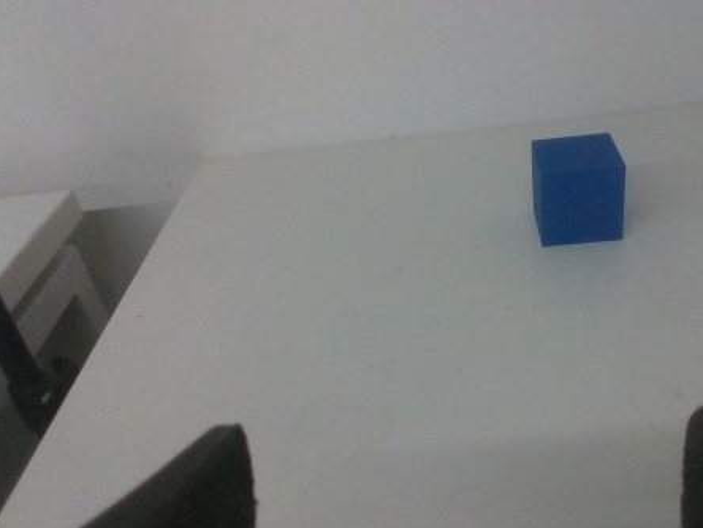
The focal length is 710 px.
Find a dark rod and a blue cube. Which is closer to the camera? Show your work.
Dark rod: at (29, 389), depth ≈ 48.9 cm
Blue cube: at (578, 167), depth ≈ 41.9 cm
Depths: 41.9 < 48.9
Closer to the camera: blue cube
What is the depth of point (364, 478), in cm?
31.0
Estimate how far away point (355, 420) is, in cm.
34.0
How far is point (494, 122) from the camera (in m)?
0.621
